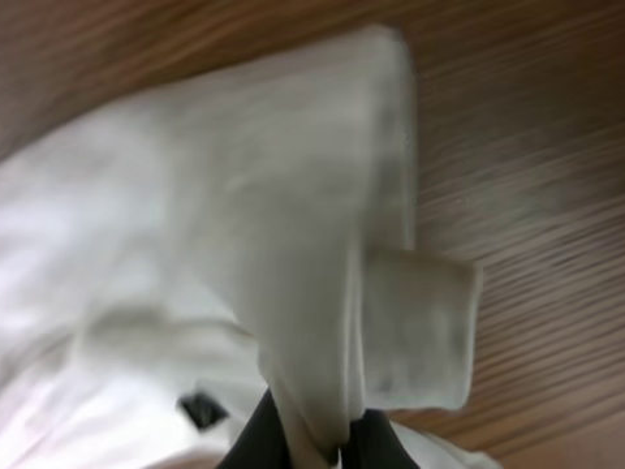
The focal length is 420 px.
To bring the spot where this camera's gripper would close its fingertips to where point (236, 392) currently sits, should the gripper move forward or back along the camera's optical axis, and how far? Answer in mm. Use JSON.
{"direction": "forward", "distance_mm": 79}

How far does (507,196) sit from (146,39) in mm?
149

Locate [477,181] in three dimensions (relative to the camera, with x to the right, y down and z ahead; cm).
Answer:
(6.7, -2.1, 17.2)

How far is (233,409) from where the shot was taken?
179mm

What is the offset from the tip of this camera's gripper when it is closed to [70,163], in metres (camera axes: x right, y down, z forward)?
(-0.078, -0.058, 0.042)

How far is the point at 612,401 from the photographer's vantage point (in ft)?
0.776

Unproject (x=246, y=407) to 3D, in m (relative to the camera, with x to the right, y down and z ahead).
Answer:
(-0.028, 0.072, 0.177)

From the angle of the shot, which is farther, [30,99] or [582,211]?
[582,211]

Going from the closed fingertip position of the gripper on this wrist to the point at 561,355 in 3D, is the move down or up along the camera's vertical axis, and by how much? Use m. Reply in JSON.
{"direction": "down", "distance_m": 0.028}

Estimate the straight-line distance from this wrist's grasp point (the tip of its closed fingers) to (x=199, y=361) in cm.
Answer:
8.6

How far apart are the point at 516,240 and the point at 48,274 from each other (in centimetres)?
18.9

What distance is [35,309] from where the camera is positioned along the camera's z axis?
0.526ft

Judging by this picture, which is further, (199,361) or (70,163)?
(199,361)

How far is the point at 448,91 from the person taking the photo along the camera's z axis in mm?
156

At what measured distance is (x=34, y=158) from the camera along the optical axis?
0.136 metres

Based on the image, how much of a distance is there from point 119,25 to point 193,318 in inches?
4.07

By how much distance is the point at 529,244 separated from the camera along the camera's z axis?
187mm

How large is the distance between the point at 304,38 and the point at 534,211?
0.393 feet

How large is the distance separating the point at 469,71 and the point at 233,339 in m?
0.133

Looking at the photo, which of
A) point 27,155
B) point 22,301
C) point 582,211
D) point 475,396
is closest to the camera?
point 27,155

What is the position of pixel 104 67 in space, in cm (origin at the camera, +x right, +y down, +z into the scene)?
(-6.9, -5.5, 13.9)

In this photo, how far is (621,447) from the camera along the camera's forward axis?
10.02 inches

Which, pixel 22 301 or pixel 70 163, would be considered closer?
pixel 70 163

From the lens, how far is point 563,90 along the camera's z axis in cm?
16.1

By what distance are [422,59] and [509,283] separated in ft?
0.358

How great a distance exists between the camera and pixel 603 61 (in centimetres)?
15.8

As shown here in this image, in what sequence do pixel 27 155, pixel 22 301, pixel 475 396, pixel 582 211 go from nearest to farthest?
pixel 27 155 < pixel 22 301 < pixel 582 211 < pixel 475 396
